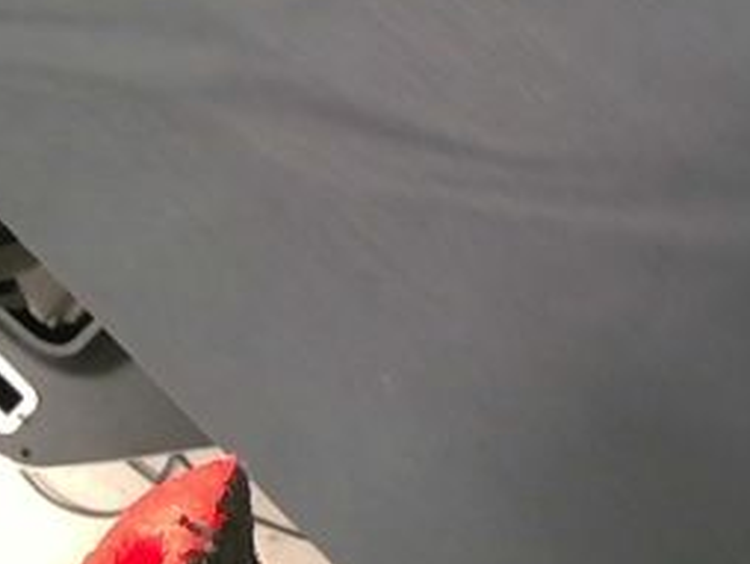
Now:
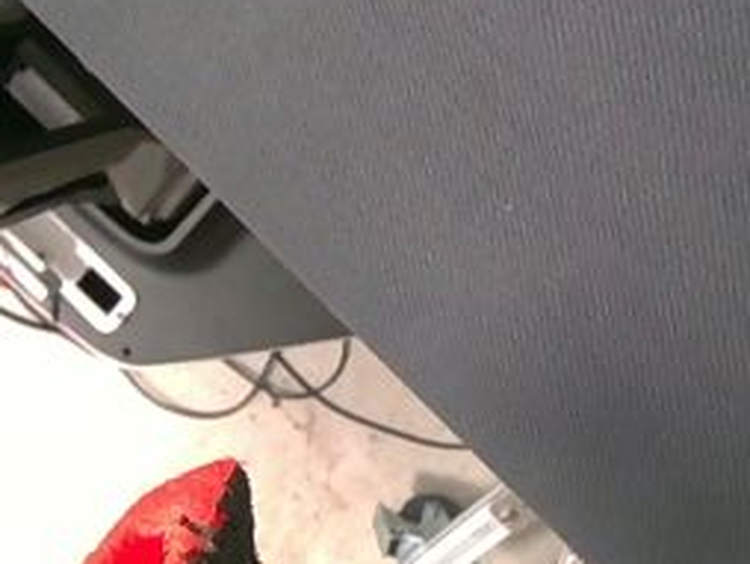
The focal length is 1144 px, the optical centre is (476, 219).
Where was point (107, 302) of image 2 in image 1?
[8, 403]
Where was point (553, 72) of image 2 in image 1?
[428, 275]
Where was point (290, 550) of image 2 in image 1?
out of view
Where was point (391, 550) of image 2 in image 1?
out of view
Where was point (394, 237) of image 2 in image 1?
[291, 404]
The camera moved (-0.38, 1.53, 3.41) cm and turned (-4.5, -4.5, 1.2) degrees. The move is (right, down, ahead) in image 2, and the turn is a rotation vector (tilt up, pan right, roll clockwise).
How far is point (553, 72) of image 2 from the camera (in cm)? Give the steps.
Same point in image 1: (428, 275)
Lens distortion: small
With the camera's turn undone = (428, 275) rotated by (4.5, 4.5, -1.2) degrees = (518, 185)
Disparity in y = 185 - 72 = 113 px
Pixels from centre = 185 - 219 = -34 px
Depth = (focal length · move down - pixels from centre · move ahead) / disparity = (1144 · 1.53 - (-34) · 3.41) / 113 = (1750.32 - (-115.94)) / 113 = 1866.26 / 113 = 16.5 cm
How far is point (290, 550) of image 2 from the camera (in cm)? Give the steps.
Same point in image 1: out of view, so can't triangulate
Estimated depth ≈ 152.0 cm
